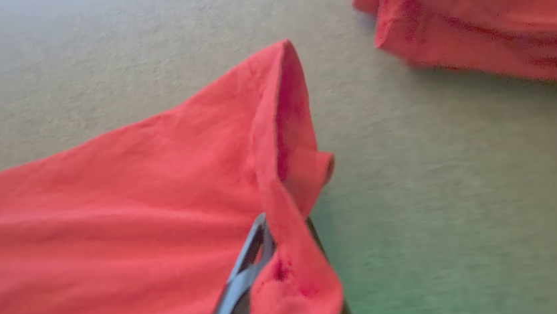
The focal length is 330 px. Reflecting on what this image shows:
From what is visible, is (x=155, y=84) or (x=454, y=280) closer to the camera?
(x=454, y=280)

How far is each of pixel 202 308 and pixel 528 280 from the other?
106 mm

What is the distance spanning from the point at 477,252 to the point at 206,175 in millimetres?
100

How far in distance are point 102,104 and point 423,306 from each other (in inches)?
6.82

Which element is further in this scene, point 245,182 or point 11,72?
point 11,72

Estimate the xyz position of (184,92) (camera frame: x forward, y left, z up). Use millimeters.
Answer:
(170, 48, 33)

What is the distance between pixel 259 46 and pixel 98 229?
0.391 ft

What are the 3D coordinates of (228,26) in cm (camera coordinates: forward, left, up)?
(19.6, 2.9, 7.6)

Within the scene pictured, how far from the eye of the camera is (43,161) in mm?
142

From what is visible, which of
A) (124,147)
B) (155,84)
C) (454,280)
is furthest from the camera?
(155,84)

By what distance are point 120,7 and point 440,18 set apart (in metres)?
0.204

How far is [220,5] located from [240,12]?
0.055ft

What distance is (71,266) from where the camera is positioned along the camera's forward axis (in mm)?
116

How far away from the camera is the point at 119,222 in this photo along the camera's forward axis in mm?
121

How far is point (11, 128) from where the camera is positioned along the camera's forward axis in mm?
176

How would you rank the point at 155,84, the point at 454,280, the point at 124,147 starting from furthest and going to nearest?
1. the point at 155,84
2. the point at 124,147
3. the point at 454,280

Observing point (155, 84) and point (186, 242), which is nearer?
point (186, 242)

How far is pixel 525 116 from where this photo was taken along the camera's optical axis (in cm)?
13.7

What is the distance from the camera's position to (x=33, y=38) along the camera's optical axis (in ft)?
0.740

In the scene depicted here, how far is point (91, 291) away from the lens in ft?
0.362

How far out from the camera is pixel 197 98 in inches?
5.69

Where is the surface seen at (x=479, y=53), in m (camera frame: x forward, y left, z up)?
(0.136, -0.082, 0.042)

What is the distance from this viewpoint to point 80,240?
0.401ft
